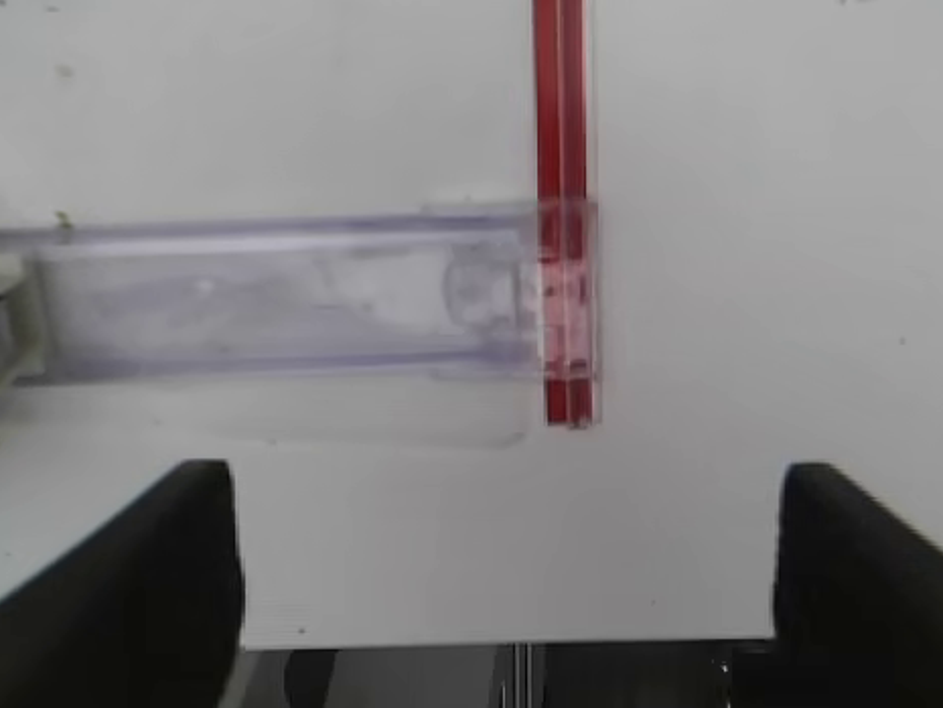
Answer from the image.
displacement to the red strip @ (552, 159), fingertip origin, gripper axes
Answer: Right 0.4 in; up 0.8 in; forward 3.9 in.
